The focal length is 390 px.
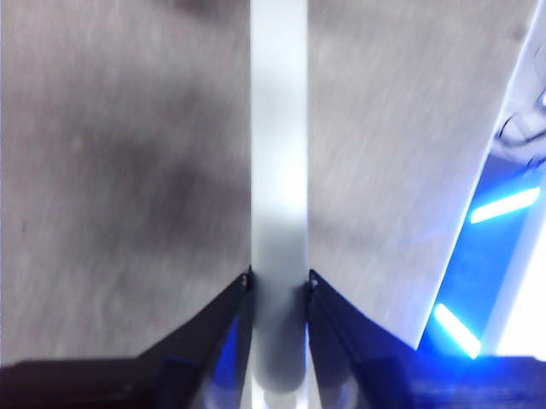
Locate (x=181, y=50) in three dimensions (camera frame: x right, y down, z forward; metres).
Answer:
(-0.064, -0.100, 0.252)

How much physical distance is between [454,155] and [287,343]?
0.165 metres

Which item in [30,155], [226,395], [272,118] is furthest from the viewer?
[30,155]

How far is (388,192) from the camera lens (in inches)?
9.05

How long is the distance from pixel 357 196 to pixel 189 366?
0.581ft

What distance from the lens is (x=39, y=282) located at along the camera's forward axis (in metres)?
0.248

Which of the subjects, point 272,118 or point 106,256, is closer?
point 272,118

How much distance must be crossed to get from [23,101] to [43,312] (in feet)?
0.459

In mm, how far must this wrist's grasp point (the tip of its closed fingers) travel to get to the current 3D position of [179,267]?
132

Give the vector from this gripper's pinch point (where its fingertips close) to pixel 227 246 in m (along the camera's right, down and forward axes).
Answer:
(-0.033, -0.004, 0.114)

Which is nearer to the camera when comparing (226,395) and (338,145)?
(226,395)

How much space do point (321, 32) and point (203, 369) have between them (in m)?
0.222

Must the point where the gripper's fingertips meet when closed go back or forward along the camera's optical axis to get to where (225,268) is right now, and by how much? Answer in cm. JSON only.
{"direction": "forward", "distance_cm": 11.3}

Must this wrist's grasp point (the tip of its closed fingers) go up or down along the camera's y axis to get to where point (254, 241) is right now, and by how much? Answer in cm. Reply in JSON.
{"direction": "up", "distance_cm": 1.8}

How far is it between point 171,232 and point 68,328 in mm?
88

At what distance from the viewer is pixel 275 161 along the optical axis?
0.378 ft

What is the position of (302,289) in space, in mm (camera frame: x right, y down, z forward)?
(7, 26, 117)

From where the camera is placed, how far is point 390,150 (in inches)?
9.13

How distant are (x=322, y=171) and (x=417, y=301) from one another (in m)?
0.093

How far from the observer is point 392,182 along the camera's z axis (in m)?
0.230

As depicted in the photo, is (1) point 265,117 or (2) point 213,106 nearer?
(1) point 265,117

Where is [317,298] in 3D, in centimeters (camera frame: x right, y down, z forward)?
(1.1, 2.6, 10.8)

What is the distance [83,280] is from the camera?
0.244m

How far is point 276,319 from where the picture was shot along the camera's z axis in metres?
0.118

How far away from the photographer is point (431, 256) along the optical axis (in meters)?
0.224

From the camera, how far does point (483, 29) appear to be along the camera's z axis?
23.3 centimetres

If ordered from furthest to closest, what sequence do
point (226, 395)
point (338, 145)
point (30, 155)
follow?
1. point (30, 155)
2. point (338, 145)
3. point (226, 395)
